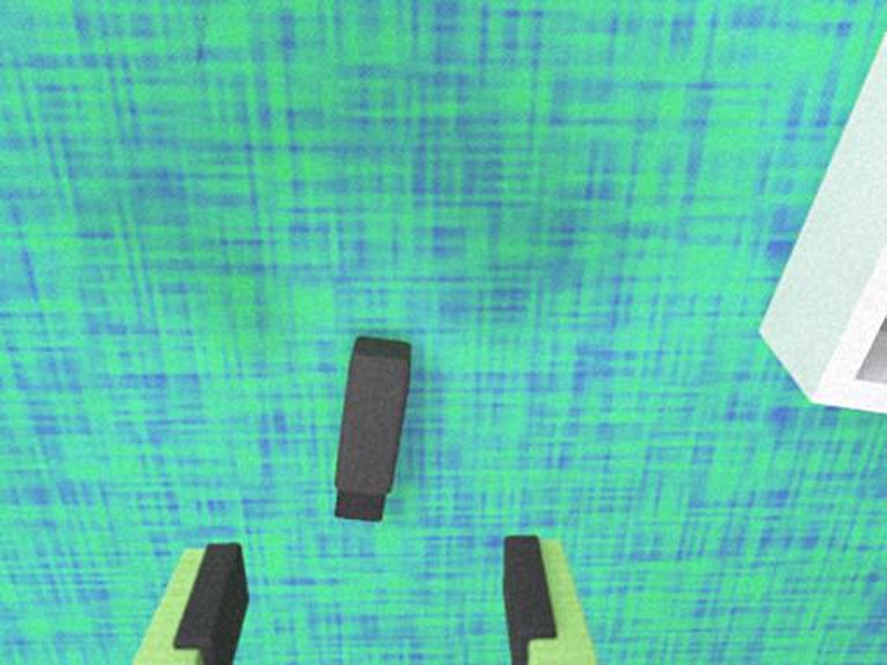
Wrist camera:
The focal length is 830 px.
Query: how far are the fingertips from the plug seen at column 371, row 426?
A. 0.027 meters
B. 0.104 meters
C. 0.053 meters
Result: C.
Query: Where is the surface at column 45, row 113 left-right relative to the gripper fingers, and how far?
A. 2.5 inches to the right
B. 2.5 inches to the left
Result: B.
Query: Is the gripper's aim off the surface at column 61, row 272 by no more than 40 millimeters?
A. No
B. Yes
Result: A.
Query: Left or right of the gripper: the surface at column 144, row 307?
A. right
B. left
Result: B.
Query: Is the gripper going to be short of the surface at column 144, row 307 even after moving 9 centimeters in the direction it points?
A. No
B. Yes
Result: A.
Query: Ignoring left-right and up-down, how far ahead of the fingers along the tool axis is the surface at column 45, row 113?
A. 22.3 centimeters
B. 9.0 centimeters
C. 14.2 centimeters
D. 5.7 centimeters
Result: D.
